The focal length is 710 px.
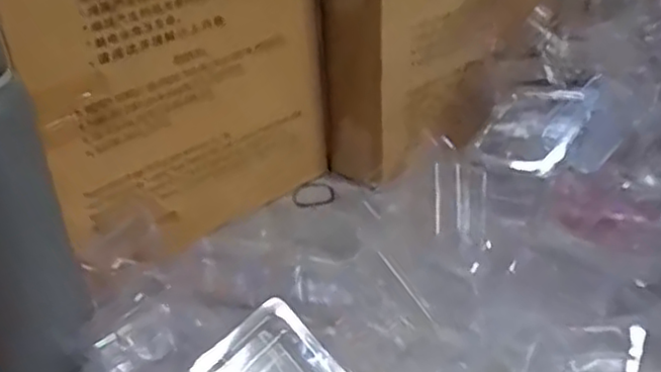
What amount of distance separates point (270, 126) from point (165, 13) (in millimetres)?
157

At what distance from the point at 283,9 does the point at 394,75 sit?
11.7cm

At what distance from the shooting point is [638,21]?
0.657 metres

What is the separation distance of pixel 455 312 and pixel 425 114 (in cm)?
21.6

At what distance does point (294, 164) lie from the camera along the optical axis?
0.700 m

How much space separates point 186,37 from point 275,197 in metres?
0.196

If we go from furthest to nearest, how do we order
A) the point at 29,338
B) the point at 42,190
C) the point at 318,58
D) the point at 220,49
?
1. the point at 318,58
2. the point at 220,49
3. the point at 29,338
4. the point at 42,190

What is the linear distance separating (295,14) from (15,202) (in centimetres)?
29.6

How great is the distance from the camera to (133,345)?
0.518m

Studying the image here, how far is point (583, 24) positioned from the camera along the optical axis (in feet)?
2.223

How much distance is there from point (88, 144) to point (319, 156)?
0.829 ft

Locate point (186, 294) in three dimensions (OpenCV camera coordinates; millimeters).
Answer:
(-111, 84, 542)

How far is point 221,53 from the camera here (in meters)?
0.599

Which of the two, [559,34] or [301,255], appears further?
[559,34]

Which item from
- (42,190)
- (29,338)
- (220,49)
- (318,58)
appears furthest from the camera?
(318,58)

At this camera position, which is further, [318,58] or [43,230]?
[318,58]

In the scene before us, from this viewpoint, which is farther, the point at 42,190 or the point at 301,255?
the point at 301,255

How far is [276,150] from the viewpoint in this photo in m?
0.679

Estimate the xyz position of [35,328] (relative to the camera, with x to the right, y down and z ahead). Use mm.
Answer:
(-225, 108, 531)

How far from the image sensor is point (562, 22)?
685mm

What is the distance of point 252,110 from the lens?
0.646 m

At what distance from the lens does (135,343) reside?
0.519m

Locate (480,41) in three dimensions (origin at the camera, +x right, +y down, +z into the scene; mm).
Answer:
(148, -143, 725)
